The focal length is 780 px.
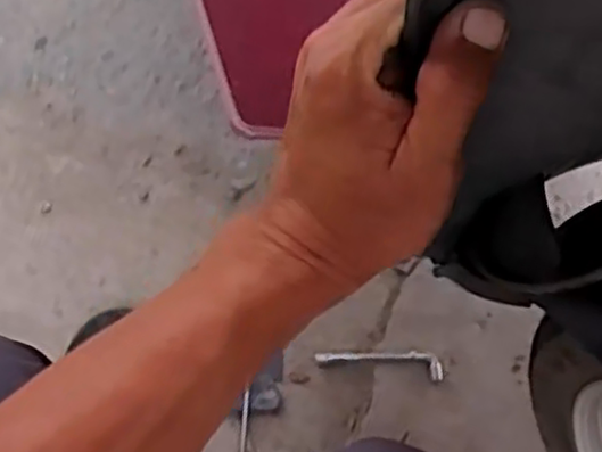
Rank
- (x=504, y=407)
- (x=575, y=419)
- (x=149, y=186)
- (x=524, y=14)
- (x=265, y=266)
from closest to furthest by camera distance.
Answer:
(x=524, y=14)
(x=265, y=266)
(x=575, y=419)
(x=504, y=407)
(x=149, y=186)

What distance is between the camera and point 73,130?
0.987 m

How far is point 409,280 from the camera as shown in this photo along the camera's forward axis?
885 mm

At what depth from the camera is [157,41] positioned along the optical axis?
100.5 cm

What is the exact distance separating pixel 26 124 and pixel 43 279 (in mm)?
203

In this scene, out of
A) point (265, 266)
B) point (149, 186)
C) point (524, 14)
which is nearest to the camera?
point (524, 14)

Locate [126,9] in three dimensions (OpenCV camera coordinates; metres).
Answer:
(-0.231, -0.288, 1.024)

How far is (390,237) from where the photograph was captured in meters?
0.280

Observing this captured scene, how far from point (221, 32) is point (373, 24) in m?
0.435

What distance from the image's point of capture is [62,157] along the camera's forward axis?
971mm

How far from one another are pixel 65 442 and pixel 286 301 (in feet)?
0.304

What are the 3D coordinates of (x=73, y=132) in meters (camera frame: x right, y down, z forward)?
(-0.287, -0.119, 0.984)

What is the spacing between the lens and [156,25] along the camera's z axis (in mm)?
1007

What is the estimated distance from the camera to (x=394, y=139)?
0.267 m

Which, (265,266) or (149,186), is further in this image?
(149,186)

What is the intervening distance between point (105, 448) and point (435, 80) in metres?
0.171

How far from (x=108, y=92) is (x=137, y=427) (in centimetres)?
77.2

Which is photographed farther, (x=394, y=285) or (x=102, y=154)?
(x=102, y=154)

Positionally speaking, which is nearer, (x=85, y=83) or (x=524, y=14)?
(x=524, y=14)

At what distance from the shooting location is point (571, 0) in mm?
249

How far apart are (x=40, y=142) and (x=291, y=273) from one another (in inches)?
29.67

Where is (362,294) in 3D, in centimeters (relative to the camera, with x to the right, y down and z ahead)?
(6.9, 7.6, 88.1)

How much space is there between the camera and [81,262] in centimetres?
93.2
